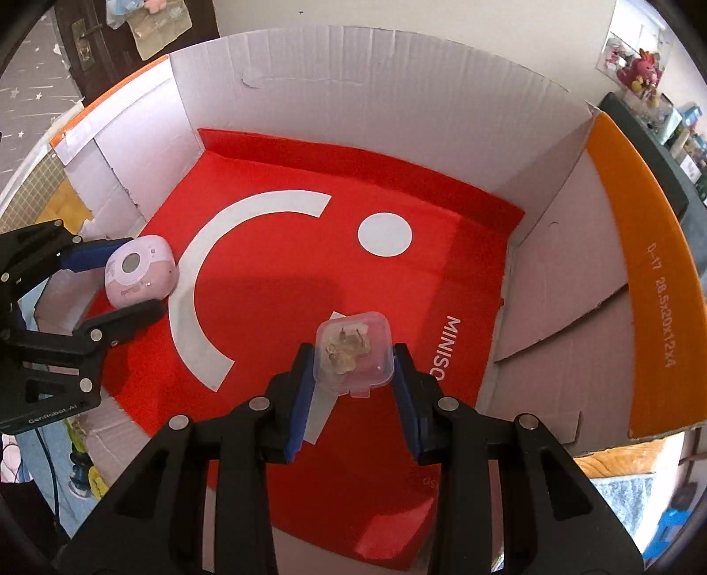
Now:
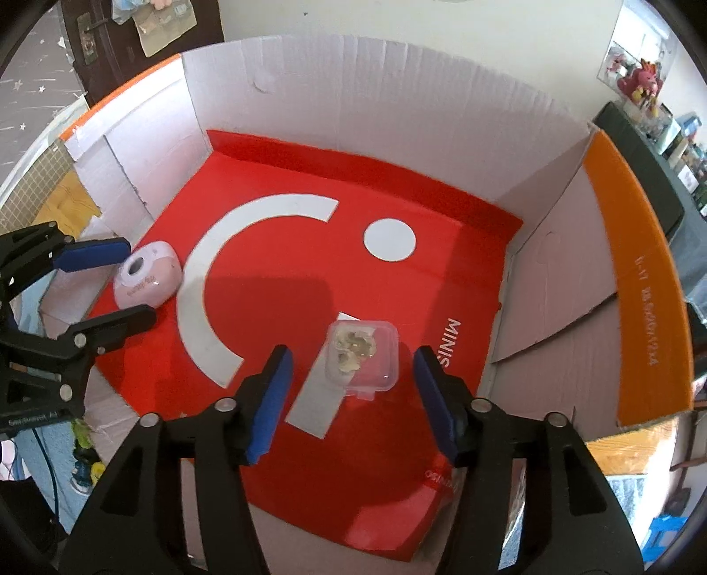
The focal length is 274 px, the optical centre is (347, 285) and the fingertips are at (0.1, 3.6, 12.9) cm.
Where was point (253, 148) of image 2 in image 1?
[244, 145]
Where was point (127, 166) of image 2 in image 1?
[118, 168]
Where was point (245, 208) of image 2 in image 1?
[237, 206]
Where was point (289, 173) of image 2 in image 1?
[280, 169]
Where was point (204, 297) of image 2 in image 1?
[195, 299]
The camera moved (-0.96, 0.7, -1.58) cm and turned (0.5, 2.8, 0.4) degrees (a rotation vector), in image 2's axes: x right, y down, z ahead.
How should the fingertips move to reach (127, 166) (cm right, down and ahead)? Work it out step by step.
Same point in image 1: (118, 168)
Lens distortion: too large to triangulate
Depth by eye ≈ 13.4 cm
Right of the camera ≈ -15.8 cm
Down from the camera ≈ -8.6 cm
From the fingertips = (right, down, depth) - fingertips = (-15.8, -8.6, 13.4) - (0.1, 3.6, 12.9) = (-15.9, -12.2, 0.5) cm
Between the fingers? no
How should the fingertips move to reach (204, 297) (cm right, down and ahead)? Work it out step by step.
Same point in image 1: (195, 299)
Lens distortion: too large to triangulate
Depth by eye ≈ 15.2 cm
Right of the camera ≈ -8.8 cm
Down from the camera ≈ 0.7 cm
From the fingertips = (right, down, depth) - fingertips = (-8.8, 0.7, 15.2) - (0.1, 3.6, 12.9) = (-8.9, -2.9, 2.3) cm
Between the fingers? no
